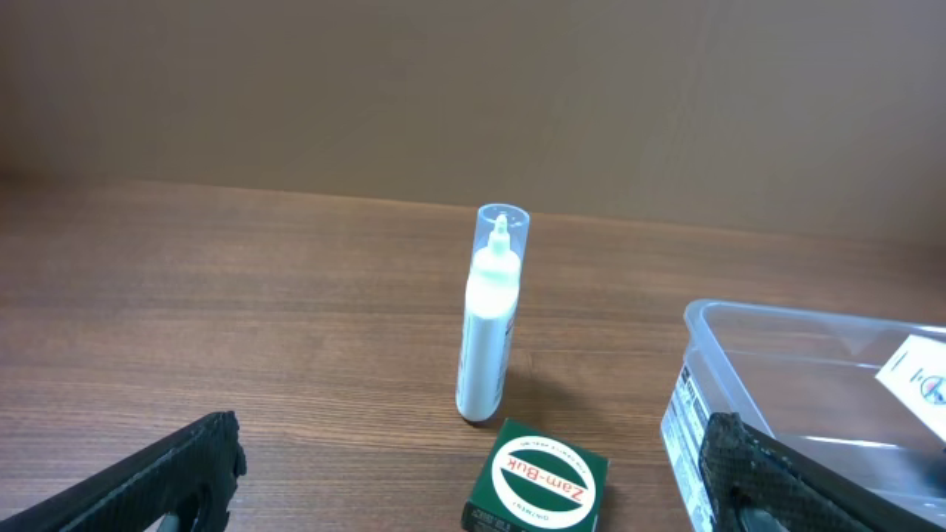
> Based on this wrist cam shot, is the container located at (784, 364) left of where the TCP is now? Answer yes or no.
No
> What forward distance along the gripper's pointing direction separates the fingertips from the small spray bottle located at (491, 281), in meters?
0.170m along the approach axis.
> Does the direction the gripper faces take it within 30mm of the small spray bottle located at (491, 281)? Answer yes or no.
No
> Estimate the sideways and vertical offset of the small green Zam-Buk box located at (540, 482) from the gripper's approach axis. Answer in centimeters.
The in-plane displacement from the gripper axis to the small green Zam-Buk box located at (540, 482) amounts to 3.6cm to the right and 14.4cm down.
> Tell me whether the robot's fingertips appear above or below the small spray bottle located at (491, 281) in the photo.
In the photo, the robot's fingertips are below the small spray bottle located at (491, 281).
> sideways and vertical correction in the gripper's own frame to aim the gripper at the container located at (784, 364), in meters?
In the gripper's frame, pointing the fingers straight at the container located at (784, 364) calls for a shift of 0.200m to the right and 0.119m down.
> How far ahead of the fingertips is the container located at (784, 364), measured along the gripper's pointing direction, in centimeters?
17.8cm along the approach axis.
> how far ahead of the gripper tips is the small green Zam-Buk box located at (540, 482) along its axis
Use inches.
Something like 4.3in.
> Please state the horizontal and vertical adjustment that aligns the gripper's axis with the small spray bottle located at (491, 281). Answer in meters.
The in-plane displacement from the gripper axis to the small spray bottle located at (491, 281) amounts to 0.010m to the right and 0.055m down.
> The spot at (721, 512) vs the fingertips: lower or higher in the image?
In the image, the spot at (721, 512) appears lower than the fingertips.
